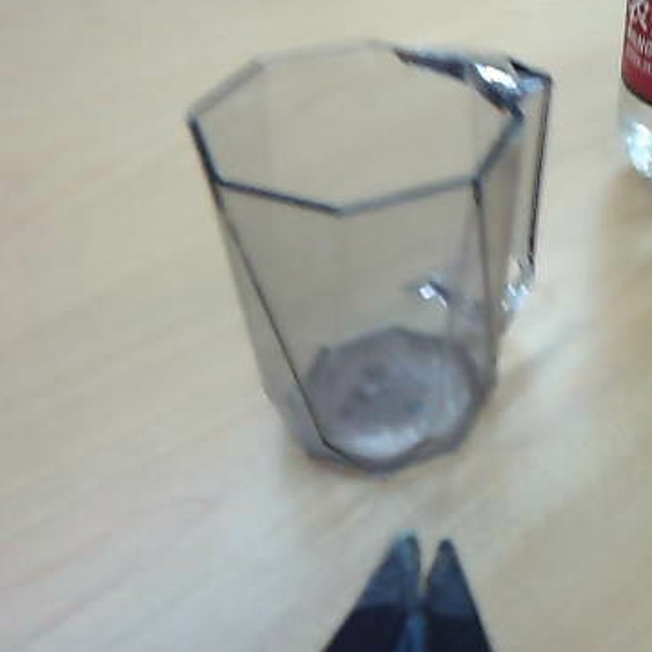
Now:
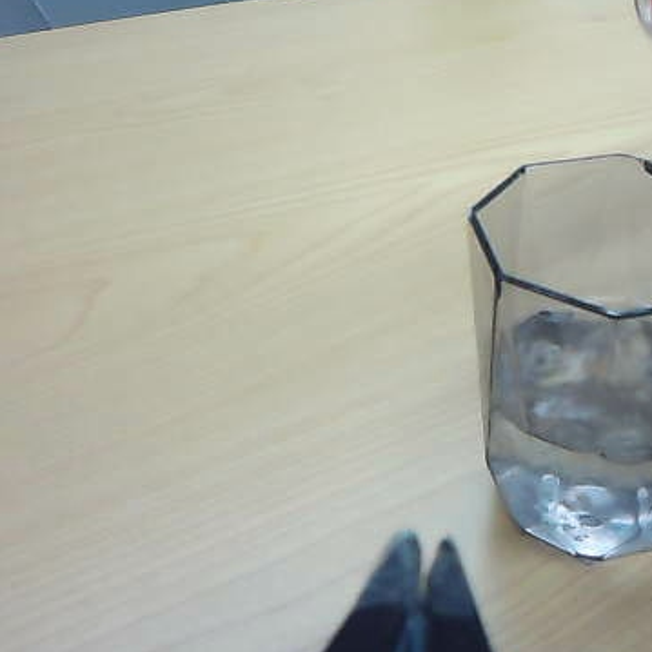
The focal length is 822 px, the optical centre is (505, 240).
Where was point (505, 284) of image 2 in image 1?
[222, 189]
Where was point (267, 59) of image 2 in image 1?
out of view
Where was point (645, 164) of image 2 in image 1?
[399, 53]
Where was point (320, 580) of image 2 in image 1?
[88, 536]
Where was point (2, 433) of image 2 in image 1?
out of view
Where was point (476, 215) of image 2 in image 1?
[197, 119]
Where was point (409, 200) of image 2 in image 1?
hidden
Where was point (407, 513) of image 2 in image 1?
[188, 452]
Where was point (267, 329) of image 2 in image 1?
[30, 277]
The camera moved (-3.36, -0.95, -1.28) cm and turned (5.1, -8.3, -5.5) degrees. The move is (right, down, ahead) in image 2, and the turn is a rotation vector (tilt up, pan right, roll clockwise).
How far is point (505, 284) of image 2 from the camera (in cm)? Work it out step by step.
In image 1: (222, 189)
Lens distortion: small
Corrected for the turn = (222, 189) rotated by (-5.1, 8.3, 5.5) degrees = (353, 243)
Parallax in x = 353 − 505 = -152 px
Pixels from centre = 353 − 505 = -152 px
Depth = (focal length × move right − pixels from centre × move ahead) ÷ parallax = (822 × (-3.36) − (-152) × (-1.28)) ÷ (-152) = (-2761.92 − 194.56) ÷ (-152) = -2956.48 ÷ (-152) = 19.5 cm
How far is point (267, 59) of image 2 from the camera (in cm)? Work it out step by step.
In image 1: out of view, so can't triangulate
Depth ≈ 59.1 cm
